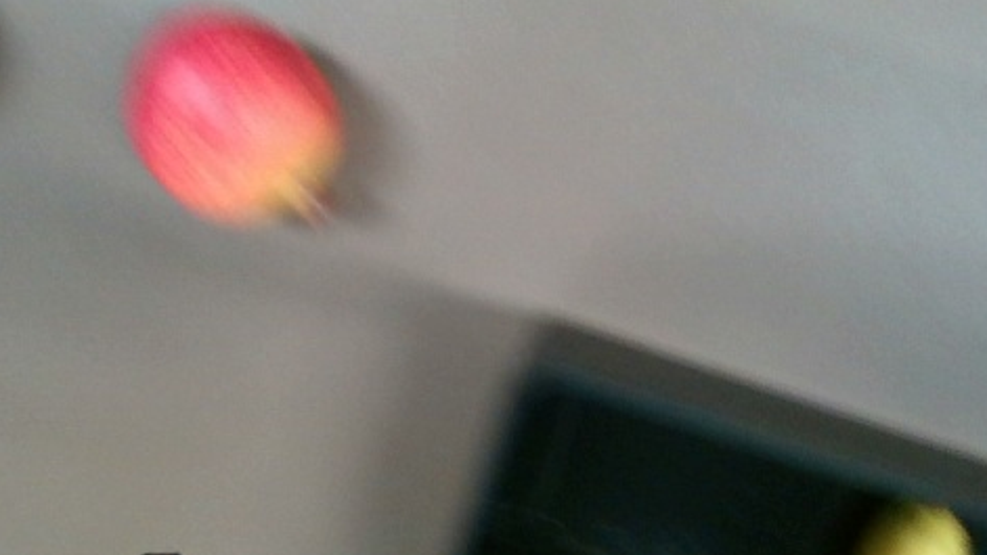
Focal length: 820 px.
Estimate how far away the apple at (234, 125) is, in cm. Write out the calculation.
Physical span ≈ 7.9 cm
Opposite edges: (234, 11), (234, 223)
Apparent span = 223 - 11 = 212 px
Distance = focal length · physical span / apparent span = 820 · 7.9 / 212 = 30.6 cm
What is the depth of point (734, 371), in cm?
36.4
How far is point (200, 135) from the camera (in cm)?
29.2
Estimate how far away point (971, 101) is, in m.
0.328
